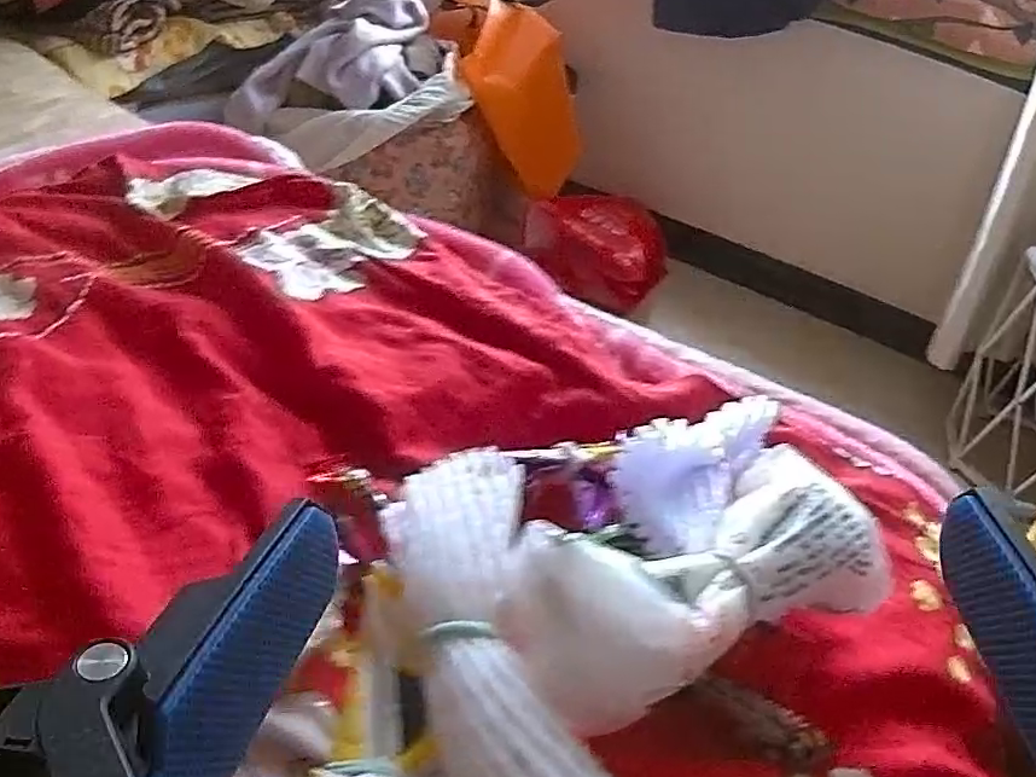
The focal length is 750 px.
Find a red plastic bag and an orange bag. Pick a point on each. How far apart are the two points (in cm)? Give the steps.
Red plastic bag: at (599, 248), depth ~ 156.8 cm
Orange bag: at (511, 68), depth ~ 148.3 cm
Offset in the image plane ~ 41.5 cm
Depth offset = 156.8 - 148.3 = 8.5 cm
Straight-line distance = sqrt(offset in the image plane**2 + depth offset**2) = sqrt(41.5**2 + 8.5**2) = 42.4 cm
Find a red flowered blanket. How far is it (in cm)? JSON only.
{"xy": [22, 340], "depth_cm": 32.9}
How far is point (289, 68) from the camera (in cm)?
135.7
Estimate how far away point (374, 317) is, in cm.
43.9
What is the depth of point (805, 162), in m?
1.597
